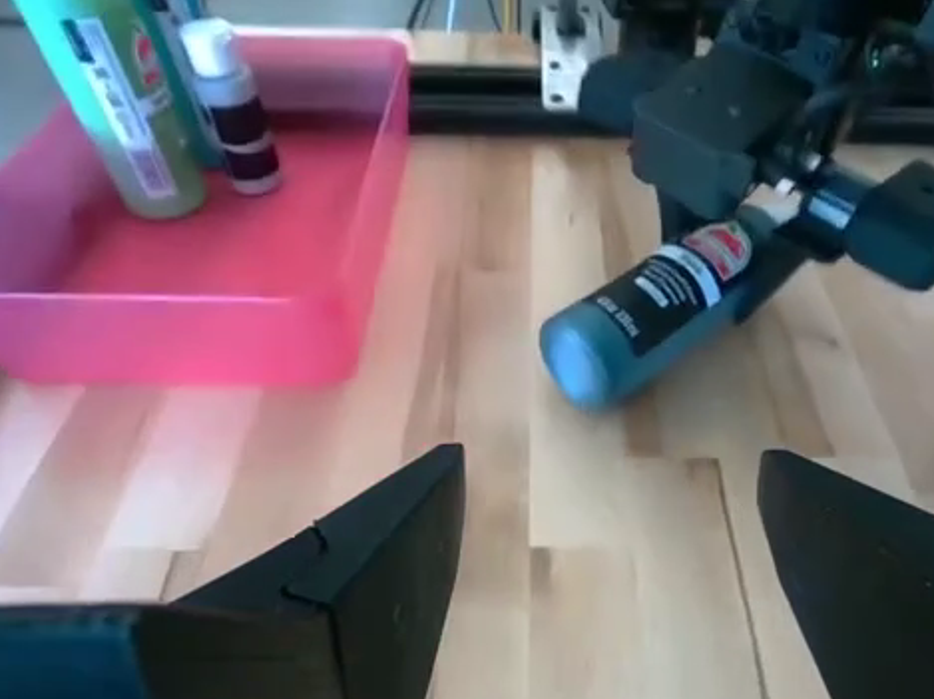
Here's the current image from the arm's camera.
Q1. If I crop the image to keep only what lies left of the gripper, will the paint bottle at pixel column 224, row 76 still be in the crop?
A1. yes

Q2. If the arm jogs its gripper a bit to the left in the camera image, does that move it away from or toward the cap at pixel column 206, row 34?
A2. toward

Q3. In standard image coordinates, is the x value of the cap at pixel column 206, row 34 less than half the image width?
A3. yes

